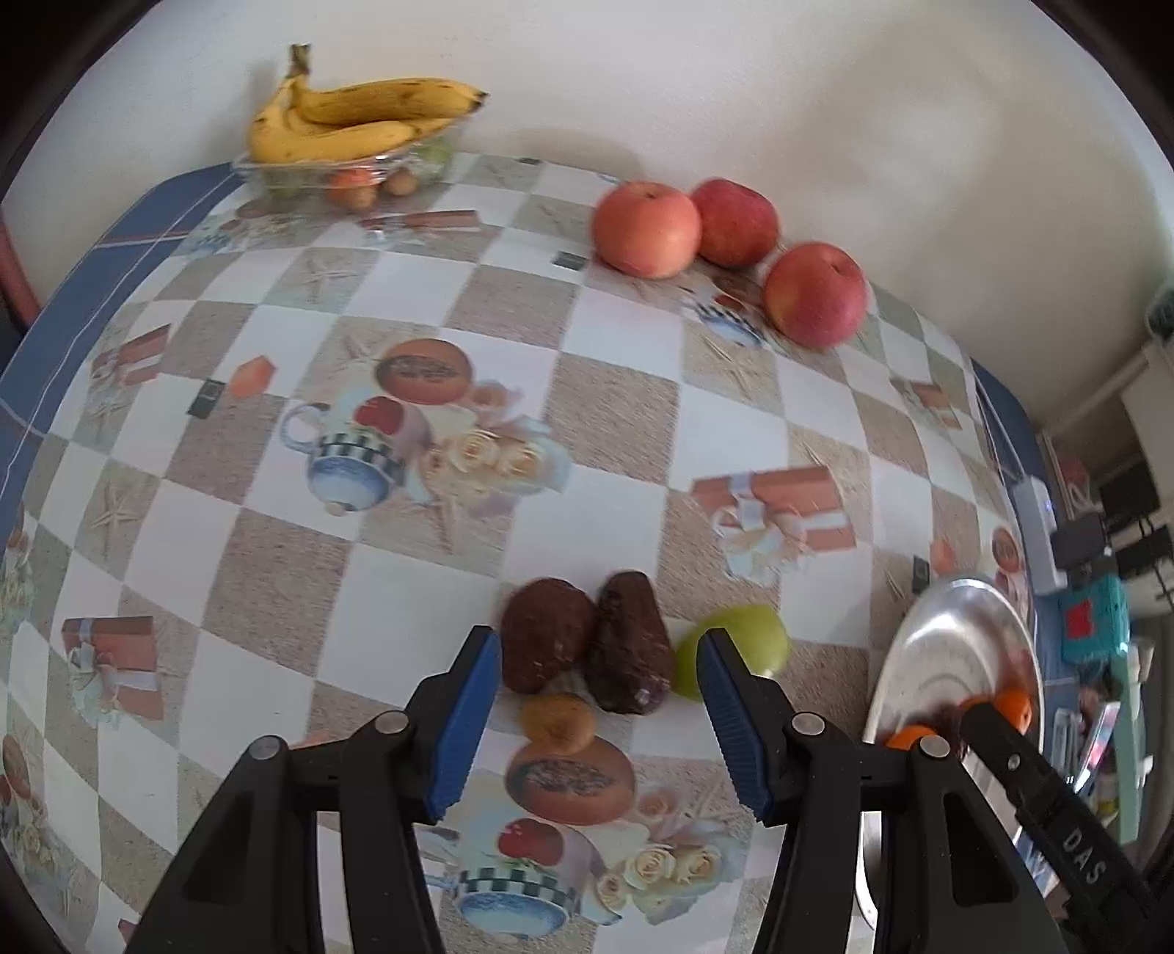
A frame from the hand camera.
Considering the gripper fingers open to 0.01 metres, is the dark wrinkled fruit at 629,664 too wide to fit between them?
1. Yes 2. No
-> 1
Along the camera's axes, how far is it from the dark wrinkled fruit at 629,664 to the green fruit at 756,630 in each of left/right, up/down and forward/back?
1. right: 0.05 metres / up: 0.01 metres / forward: 0.02 metres 2. left: 0.05 metres / up: 0.01 metres / forward: 0.02 metres
-> 1
